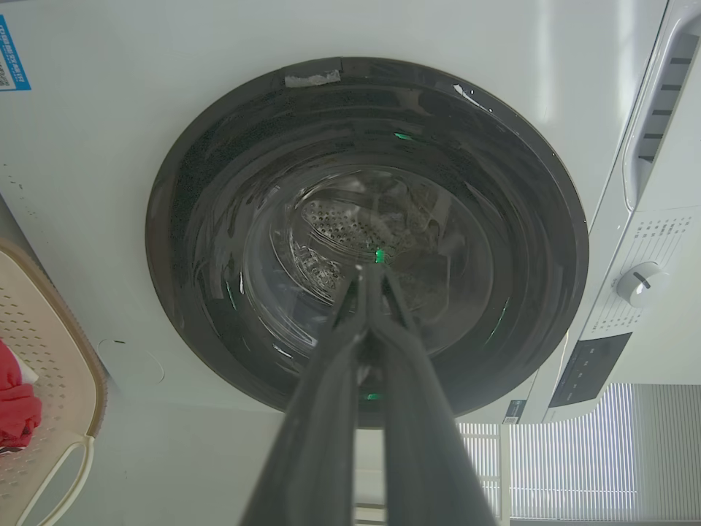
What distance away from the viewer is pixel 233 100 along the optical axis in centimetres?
32.4

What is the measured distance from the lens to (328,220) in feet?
1.543

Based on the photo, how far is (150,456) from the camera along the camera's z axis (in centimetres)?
79.3

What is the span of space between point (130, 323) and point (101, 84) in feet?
1.158

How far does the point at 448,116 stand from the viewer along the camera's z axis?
1.019ft

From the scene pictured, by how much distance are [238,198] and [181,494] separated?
33.67 inches

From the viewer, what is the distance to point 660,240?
0.399 meters

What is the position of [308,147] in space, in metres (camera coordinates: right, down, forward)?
(-0.041, -0.114, 0.356)

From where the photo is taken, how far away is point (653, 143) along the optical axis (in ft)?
1.085

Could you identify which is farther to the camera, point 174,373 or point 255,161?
point 174,373

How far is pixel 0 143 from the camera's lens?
42.6 centimetres

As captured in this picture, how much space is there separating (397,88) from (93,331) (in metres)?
0.599

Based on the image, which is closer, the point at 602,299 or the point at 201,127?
the point at 201,127

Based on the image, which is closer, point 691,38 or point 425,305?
point 691,38

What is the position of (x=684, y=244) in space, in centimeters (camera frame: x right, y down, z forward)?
(40.7, -2.2, 39.9)

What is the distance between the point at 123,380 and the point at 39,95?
0.485 metres

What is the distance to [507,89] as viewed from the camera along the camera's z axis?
1.009 ft
